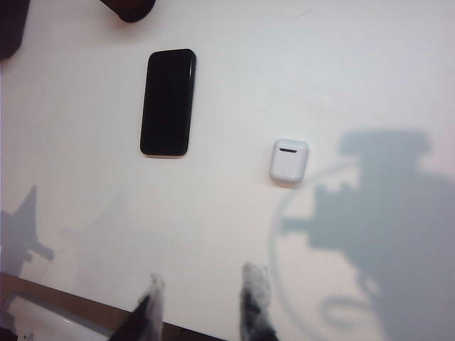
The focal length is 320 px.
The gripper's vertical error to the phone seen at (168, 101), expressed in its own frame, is 8.7 centimeters down.
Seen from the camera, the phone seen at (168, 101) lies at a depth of 49.1 centimeters.
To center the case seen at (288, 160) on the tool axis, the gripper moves 7.4 centimeters right and 11.8 centimeters down.
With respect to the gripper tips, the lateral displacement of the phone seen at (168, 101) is 9.5 centimeters left.
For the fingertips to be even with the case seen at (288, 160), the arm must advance 28.7 centimeters.
